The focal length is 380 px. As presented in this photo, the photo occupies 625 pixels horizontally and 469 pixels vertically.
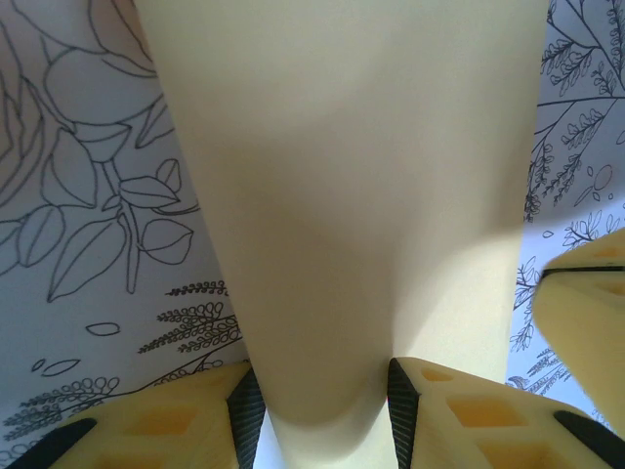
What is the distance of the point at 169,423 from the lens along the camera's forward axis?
0.070 meters

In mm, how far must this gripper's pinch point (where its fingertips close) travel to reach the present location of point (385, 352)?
19

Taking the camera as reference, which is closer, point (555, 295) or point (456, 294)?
point (555, 295)

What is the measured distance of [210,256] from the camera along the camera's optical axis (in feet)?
0.247

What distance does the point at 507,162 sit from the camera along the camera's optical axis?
0.102 meters

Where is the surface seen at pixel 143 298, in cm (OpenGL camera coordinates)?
(-3.3, -1.2, -7.2)

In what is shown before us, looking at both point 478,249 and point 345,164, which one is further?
point 478,249

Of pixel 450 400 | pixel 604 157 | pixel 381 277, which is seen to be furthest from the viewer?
pixel 604 157

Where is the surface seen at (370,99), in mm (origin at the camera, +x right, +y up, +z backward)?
(11, 27, -75)

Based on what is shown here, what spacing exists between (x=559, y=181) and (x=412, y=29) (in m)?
0.075

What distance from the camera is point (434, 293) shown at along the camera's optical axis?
0.105m

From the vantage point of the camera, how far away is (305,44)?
0.215ft

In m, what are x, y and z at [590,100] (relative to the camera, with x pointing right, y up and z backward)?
(0.080, 0.039, -0.109)

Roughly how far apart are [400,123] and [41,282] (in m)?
0.073

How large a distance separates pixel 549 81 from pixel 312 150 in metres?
0.072

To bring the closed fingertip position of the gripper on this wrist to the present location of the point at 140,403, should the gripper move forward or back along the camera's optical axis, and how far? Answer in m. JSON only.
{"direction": "back", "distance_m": 0.025}

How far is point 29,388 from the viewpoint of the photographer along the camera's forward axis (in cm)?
6.9

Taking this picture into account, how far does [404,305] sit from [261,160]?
5.5 centimetres

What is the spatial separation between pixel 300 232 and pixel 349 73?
0.032 metres

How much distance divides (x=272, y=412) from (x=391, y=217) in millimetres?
58

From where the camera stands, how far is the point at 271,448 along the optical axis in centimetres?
10.4

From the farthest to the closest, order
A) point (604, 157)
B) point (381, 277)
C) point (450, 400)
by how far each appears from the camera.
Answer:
point (604, 157)
point (381, 277)
point (450, 400)

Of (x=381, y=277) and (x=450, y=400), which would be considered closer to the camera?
(x=450, y=400)

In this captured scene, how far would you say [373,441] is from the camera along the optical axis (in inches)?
4.47

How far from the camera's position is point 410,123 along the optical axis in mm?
81

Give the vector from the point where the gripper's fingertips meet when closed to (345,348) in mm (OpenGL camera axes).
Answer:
(5, 6, 0)

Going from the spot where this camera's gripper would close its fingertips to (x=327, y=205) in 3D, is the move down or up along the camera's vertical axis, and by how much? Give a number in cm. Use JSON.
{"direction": "up", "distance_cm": 4.0}
